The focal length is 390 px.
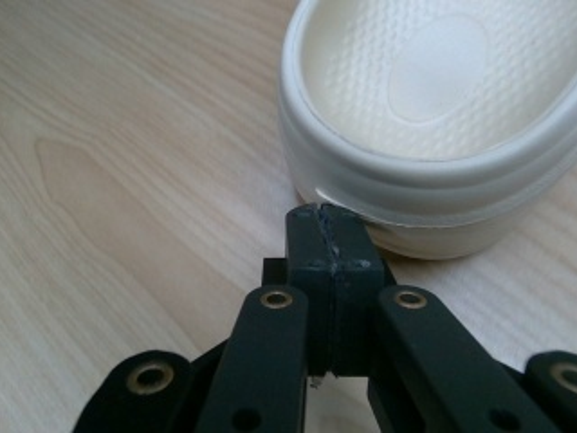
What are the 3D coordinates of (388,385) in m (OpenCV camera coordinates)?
(0.018, 0.030, 0.070)

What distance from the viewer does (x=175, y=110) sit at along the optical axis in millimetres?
164

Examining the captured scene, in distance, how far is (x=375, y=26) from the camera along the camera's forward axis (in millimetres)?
112

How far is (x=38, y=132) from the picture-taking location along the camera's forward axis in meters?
0.170

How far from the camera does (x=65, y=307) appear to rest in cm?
13.6

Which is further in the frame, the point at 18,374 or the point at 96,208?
the point at 96,208

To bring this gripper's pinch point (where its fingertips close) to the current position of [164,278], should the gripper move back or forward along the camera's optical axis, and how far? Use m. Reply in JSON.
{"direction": "forward", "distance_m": 0.023}

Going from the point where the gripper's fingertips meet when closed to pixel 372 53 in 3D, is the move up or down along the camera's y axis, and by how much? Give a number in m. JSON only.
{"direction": "up", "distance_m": 0.053}

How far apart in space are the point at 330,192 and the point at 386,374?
4.5 cm

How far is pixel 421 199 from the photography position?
0.312 feet

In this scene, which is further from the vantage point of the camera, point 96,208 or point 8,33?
point 8,33

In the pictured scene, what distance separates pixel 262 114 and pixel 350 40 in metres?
0.055

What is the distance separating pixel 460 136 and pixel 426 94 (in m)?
0.018

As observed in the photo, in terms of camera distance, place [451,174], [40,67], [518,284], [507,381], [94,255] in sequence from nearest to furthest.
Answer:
1. [507,381]
2. [451,174]
3. [518,284]
4. [94,255]
5. [40,67]

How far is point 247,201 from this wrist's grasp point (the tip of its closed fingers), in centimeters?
4.0

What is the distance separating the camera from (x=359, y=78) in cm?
10.8

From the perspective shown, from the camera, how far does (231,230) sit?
139 mm

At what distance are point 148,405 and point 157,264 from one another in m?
0.091

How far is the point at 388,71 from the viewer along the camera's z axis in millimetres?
108

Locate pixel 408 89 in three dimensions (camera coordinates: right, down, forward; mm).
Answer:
(32, -34, 105)

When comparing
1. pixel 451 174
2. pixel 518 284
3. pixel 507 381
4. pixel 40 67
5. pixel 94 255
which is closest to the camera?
pixel 507 381

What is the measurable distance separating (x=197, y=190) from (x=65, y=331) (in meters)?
0.066

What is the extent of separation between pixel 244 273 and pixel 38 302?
0.245ft

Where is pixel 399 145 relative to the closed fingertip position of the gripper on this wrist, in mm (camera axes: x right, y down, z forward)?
(22, -26, -6)

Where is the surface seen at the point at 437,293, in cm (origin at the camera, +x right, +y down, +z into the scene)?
(4.6, 2.4, 12.1)

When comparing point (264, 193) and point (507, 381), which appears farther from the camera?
point (264, 193)

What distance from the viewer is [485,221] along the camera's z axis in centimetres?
9.0
